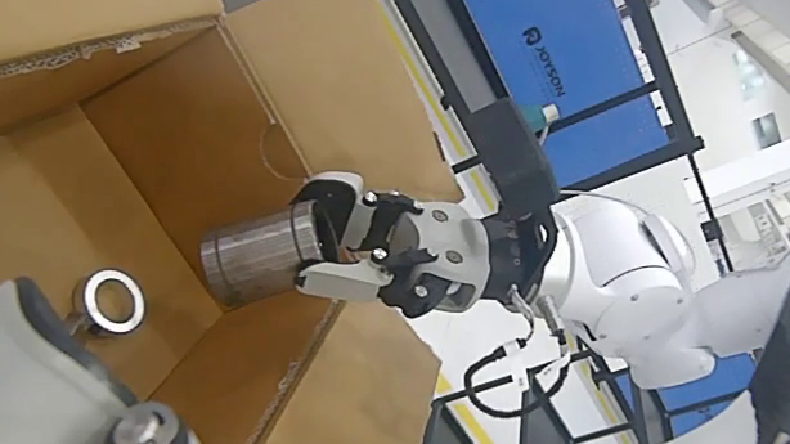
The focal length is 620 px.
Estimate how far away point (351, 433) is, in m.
0.429
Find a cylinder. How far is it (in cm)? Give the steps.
Position in the image: (252, 260)
Endpoints: (205, 274), (322, 238)
Size in pixels = √((322 - 205)² + (274 - 238)²) = 122 px
Actual size ≈ 7.3 cm
Depth = focal length · actual size / size in pixels = 620 · 7.3 / 122 = 37.1 cm
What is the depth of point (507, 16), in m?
3.011
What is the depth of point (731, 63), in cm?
621.2
